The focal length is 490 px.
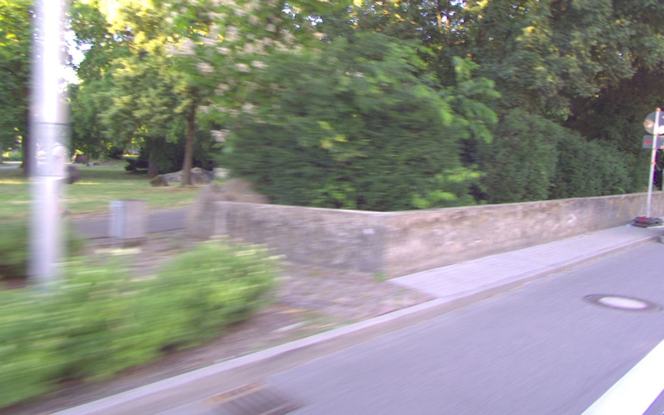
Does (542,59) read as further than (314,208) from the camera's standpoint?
Yes

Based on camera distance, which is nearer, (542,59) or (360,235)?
(360,235)

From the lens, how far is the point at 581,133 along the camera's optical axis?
16756mm

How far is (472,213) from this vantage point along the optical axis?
760cm

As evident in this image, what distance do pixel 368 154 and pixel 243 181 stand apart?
212 cm

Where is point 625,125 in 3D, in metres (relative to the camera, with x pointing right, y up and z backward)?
(10.43, 2.86, -18.26)

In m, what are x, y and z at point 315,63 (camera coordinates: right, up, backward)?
(-0.29, 2.34, -8.11)

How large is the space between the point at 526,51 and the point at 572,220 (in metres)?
4.14

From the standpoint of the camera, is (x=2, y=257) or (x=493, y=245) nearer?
(x=2, y=257)

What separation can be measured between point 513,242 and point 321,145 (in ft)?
12.3

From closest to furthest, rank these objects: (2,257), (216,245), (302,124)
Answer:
(2,257)
(216,245)
(302,124)

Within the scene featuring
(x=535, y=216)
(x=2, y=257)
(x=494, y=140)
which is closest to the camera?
(x=2, y=257)

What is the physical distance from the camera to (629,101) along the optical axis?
18.5 meters

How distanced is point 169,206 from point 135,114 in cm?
637

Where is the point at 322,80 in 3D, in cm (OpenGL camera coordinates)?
(-15, 197, -779)

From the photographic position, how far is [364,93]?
7.49 meters

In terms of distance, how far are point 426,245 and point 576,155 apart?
10.3 metres

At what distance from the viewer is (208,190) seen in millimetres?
7980

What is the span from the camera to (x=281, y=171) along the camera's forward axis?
7665mm

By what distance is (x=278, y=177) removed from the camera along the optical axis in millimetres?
7728

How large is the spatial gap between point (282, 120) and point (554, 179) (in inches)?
401

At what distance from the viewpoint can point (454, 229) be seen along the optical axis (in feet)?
23.8

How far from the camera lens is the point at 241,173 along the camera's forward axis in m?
8.02
